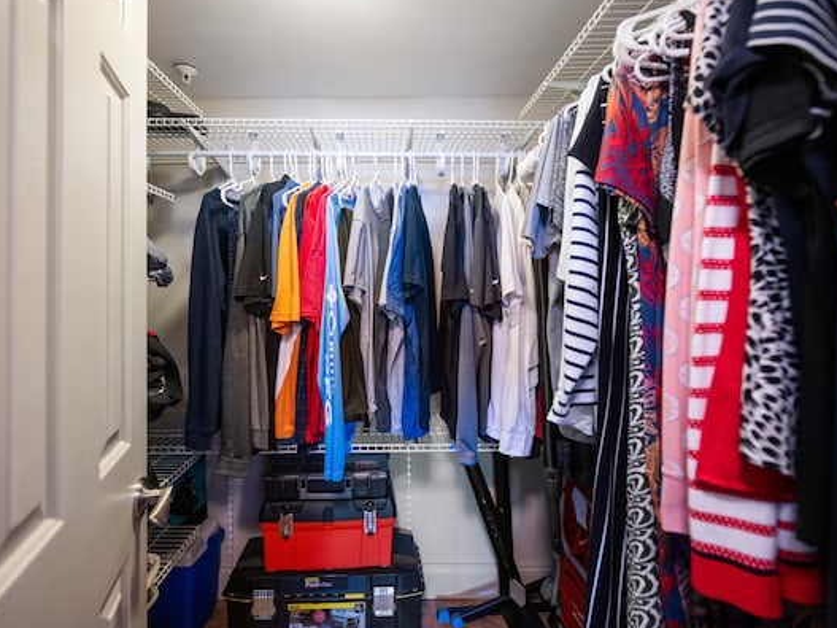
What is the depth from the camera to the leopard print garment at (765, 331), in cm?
44.0
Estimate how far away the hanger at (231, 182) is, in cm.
143.1
